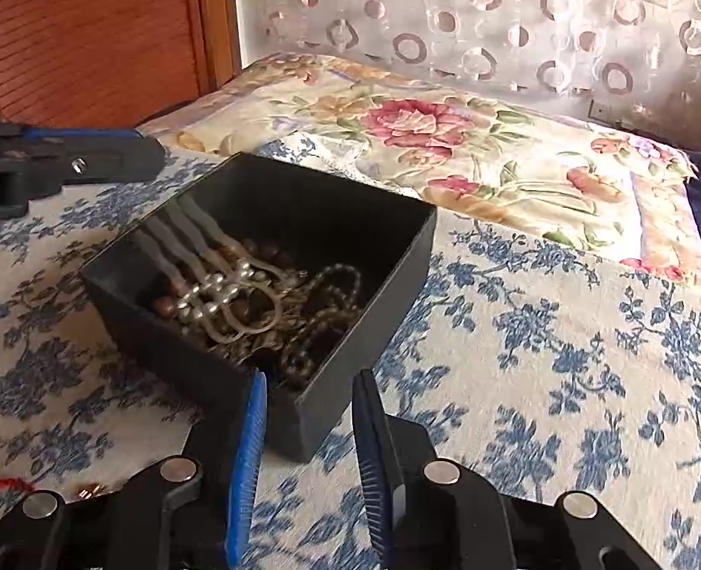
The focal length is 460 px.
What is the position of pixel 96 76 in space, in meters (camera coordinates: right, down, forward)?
(-0.600, -0.503, 0.891)

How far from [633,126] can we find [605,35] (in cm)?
40.5

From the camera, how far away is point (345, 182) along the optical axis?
239 millimetres

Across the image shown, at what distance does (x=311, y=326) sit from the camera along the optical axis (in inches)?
8.44

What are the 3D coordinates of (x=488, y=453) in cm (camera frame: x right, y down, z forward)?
(6.2, 7.5, 18.8)

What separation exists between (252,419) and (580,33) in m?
2.030

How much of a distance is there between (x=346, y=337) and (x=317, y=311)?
0.058m

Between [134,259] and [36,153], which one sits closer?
[36,153]

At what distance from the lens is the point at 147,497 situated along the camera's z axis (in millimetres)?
66

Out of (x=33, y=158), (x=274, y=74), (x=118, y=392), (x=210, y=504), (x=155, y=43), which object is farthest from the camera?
(x=274, y=74)

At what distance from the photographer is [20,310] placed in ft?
0.793

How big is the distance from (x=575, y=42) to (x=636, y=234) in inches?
49.33

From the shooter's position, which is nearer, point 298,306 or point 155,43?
point 298,306

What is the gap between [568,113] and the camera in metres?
1.766

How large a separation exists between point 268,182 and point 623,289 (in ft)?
0.777

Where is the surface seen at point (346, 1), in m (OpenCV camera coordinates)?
(0.009, -1.289, 1.807)

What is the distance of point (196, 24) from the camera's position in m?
1.141

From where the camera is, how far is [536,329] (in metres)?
0.241

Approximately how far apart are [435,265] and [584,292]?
3.89 inches

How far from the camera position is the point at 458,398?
0.210 m

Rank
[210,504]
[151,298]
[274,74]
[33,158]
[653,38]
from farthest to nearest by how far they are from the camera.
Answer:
[653,38] → [274,74] → [151,298] → [33,158] → [210,504]

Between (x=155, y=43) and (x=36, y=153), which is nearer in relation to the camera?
(x=36, y=153)

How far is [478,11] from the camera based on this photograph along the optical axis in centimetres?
163.2
